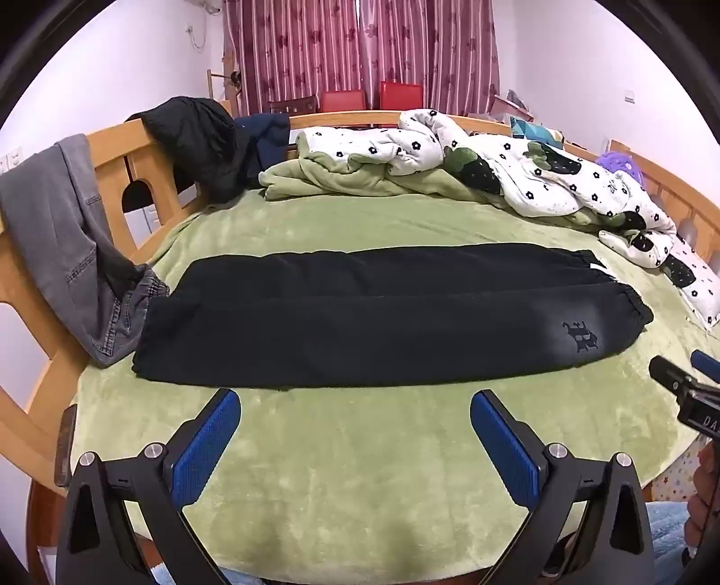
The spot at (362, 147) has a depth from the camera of 0.717m.
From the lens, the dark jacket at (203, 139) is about 0.626m away.
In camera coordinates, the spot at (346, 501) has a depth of 0.218m.
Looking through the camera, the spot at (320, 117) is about 0.889m away.
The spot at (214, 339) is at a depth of 0.358m.
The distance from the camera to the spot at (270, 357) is 0.337m.
